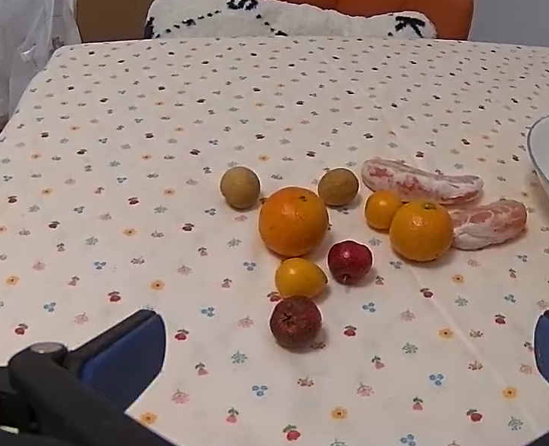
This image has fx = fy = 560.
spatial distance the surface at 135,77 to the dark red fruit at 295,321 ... 34.7 centimeters
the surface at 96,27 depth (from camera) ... 167.6 centimeters
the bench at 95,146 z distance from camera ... 42.6 centimeters
